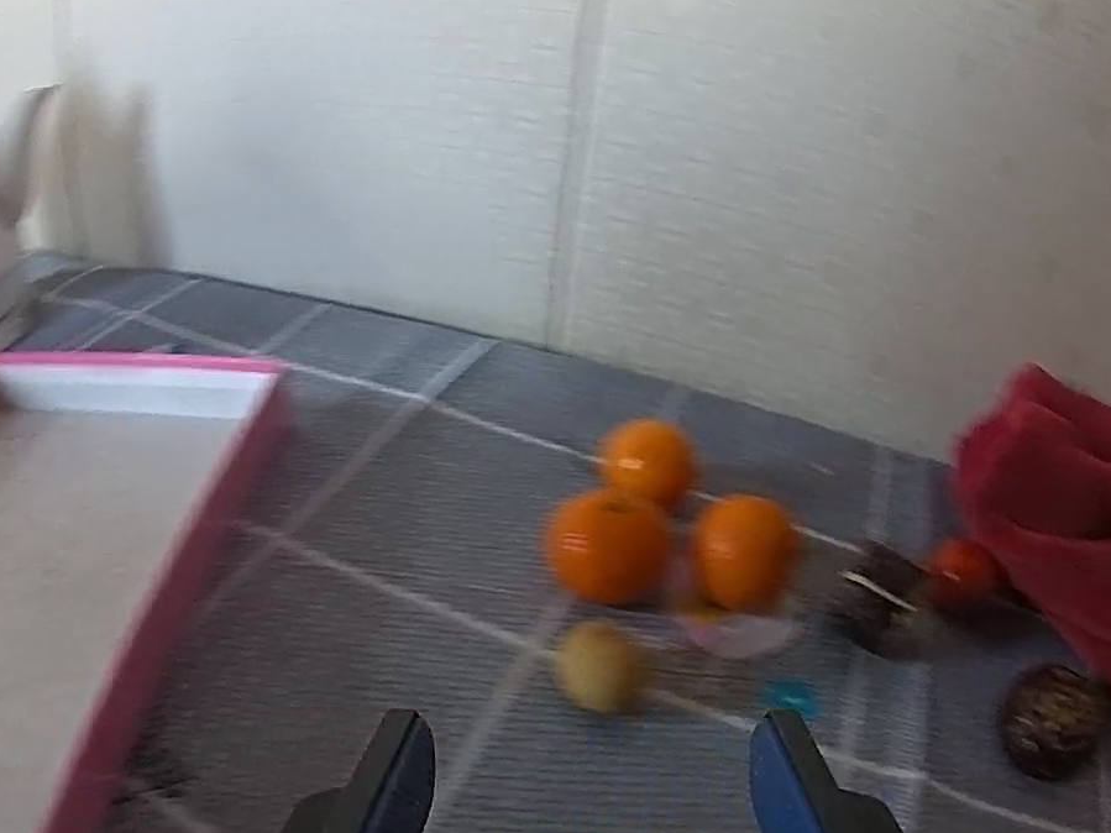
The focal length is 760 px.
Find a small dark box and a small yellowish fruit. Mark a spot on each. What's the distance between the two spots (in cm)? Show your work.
Small dark box: at (886, 607), depth ≈ 24.1 cm
Small yellowish fruit: at (598, 665), depth ≈ 22.0 cm
Difference in the image plane ≈ 9.8 cm
Depth difference = 24.1 - 22.0 = 2.1 cm
Straight-line distance = √(difference in the image plane² + depth difference²) = √(9.8² + 2.1²) = 10.0 cm
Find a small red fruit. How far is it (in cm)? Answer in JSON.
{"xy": [963, 570], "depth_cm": 27.1}
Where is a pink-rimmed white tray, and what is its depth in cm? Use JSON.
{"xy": [213, 527], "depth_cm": 24.2}
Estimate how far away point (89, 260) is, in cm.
45.5
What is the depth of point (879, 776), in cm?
22.0
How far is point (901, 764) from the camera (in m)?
0.22
